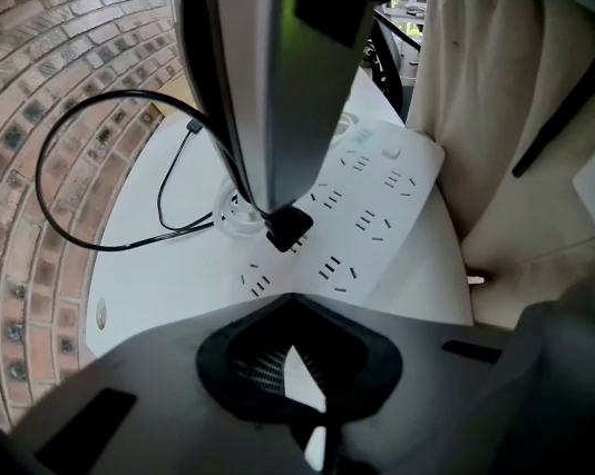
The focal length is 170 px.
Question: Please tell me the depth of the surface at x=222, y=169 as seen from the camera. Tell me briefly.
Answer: The surface at x=222, y=169 sits about 21.0 centimetres away.

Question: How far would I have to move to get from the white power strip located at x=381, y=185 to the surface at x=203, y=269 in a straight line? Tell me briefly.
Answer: I get 18.9 centimetres.

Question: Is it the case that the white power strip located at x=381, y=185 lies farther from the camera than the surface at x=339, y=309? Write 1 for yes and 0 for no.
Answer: 1

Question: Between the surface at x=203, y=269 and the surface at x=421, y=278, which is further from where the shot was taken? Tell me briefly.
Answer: The surface at x=203, y=269, by depth.

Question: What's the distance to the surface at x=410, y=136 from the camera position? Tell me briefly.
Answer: Somewhere near 12.5 centimetres.

